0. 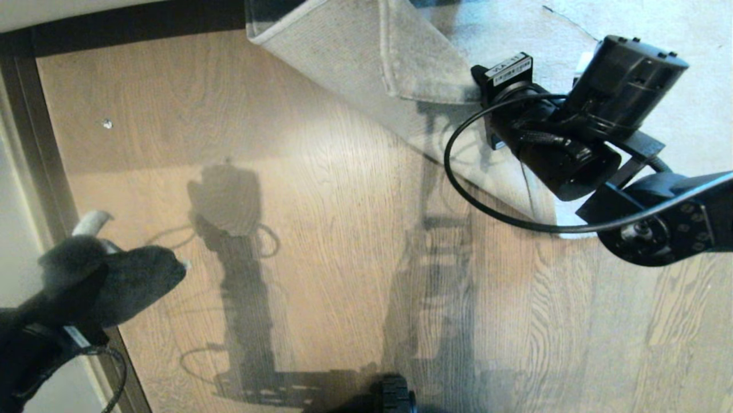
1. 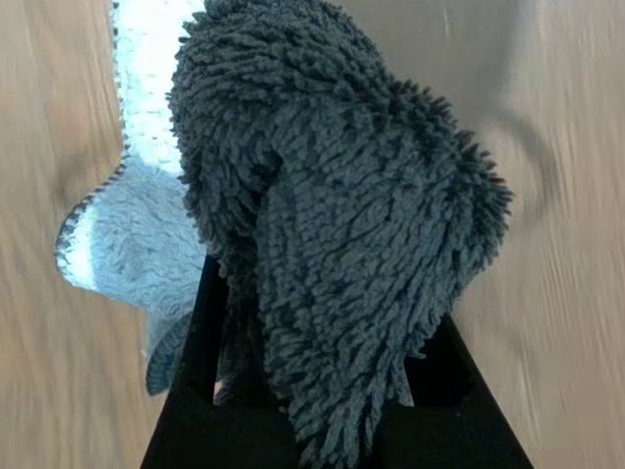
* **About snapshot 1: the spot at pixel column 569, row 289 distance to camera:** 411 millimeters.
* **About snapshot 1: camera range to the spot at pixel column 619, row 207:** 389 millimeters.
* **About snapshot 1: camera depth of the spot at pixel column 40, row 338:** 444 millimeters.
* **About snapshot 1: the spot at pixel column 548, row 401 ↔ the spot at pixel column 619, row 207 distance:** 135 millimeters.
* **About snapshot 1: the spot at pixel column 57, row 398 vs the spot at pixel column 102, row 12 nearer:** The spot at pixel column 102, row 12.
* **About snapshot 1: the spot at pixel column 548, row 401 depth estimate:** 441 millimeters.
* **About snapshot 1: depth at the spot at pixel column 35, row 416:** 471 millimeters.
